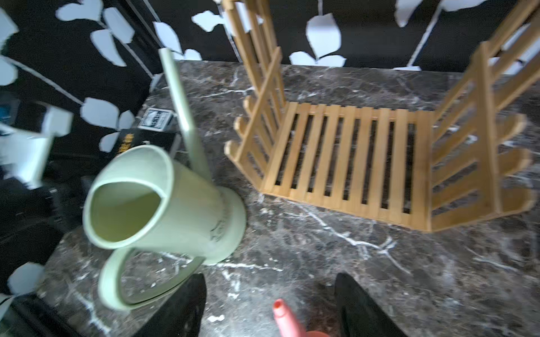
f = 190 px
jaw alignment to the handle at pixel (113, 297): Left by 5.6in / down by 3.3in
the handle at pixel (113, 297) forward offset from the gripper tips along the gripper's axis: 1.7in
